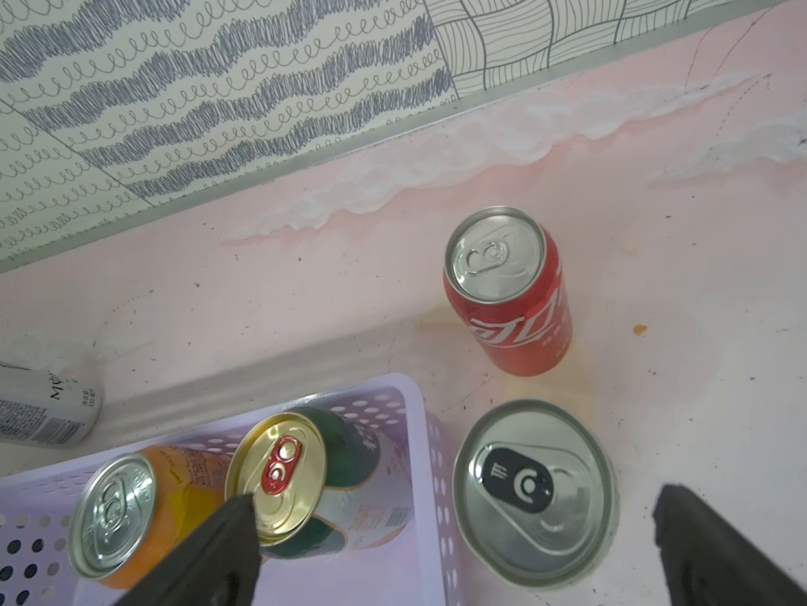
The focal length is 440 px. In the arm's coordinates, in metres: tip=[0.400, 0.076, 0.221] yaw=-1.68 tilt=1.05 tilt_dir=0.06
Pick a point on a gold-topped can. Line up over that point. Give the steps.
Gold-topped can: pixel (323, 472)
Spot straight below the gripper: (509, 529)
Offset right in the image ~ -0.092 m
Offset up in the image ~ 0.023 m
Image right, in the arm's axes = (cos(yaw), sin(yaw)) = (cos(-1.68), sin(-1.68)) = (-0.109, -0.994)
Image up, in the arm's axes = (-sin(yaw), cos(yaw)) = (0.994, -0.109)
Move = offset right * image right + offset up * image up = -0.092 * (-0.109, -0.994) + 0.023 * (0.994, -0.109) = (0.033, 0.089) m
New position = tip + move = (0.400, 0.076) + (0.033, 0.089) = (0.433, 0.165) m
Length of the move = sqrt(0.033**2 + 0.089**2) = 0.095 m
Lined up before moving (within 0.02 m)? 0.095 >= 0.02, so no
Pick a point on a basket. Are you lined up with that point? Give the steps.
Basket: pixel (366, 605)
Spot straight below the gripper: (509, 529)
Offset right in the image ~ -0.121 m
Offset up in the image ~ -0.031 m
Image right, in the arm's axes = (cos(yaw), sin(yaw)) = (cos(-1.68), sin(-1.68)) = (-0.109, -0.994)
Image up, in the arm's axes = (-sin(yaw), cos(yaw)) = (0.994, -0.109)
Move = offset right * image right + offset up * image up = -0.121 * (-0.109, -0.994) + (-0.031) * (0.994, -0.109) = (-0.018, 0.124) m
New position = tip + move = (0.400, 0.076) + (-0.018, 0.124) = (0.382, 0.200) m
Length of the move = sqrt((-0.018)**2 + 0.124**2) = 0.125 m
Lined up (within 0.02 m)? 0.125 >= 0.02, so no
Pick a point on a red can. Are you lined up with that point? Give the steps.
Red can: pixel (505, 266)
Spot straight below the gripper: (509, 529)
Offset right in the image ~ 0.000 m
Offset up in the image ~ 0.111 m
Image right, in the arm's axes = (cos(yaw), sin(yaw)) = (cos(-1.68), sin(-1.68)) = (-0.109, -0.994)
Image up, in the arm's axes = (-sin(yaw), cos(yaw)) = (0.994, -0.109)
Move = offset right * image right + offset up * image up = 0.000 * (-0.109, -0.994) + 0.111 * (0.994, -0.109) = (0.110, -0.012) m
New position = tip + move = (0.400, 0.076) + (0.110, -0.012) = (0.510, 0.064) m
Length of the move = sqrt(0.110**2 + (-0.012)**2) = 0.111 m
Lined up (within 0.02 m)? 0.111 >= 0.02, so no
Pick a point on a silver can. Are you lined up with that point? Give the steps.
Silver can: pixel (46, 405)
Spot straight below the gripper: (509, 529)
Offset right in the image ~ -0.412 m
Offset up in the image ~ 0.093 m
Image right, in the arm's axes = (cos(yaw), sin(yaw)) = (cos(-1.68), sin(-1.68)) = (-0.109, -0.994)
Image up, in the arm's axes = (-sin(yaw), cos(yaw)) = (0.994, -0.109)
Move = offset right * image right + offset up * image up = -0.412 * (-0.109, -0.994) + 0.093 * (0.994, -0.109) = (0.137, 0.399) m
New position = tip + move = (0.400, 0.076) + (0.137, 0.399) = (0.537, 0.475) m
Length of the move = sqrt(0.137**2 + 0.399**2) = 0.422 m
Lined up (within 0.02 m)? 0.422 >= 0.02, so no
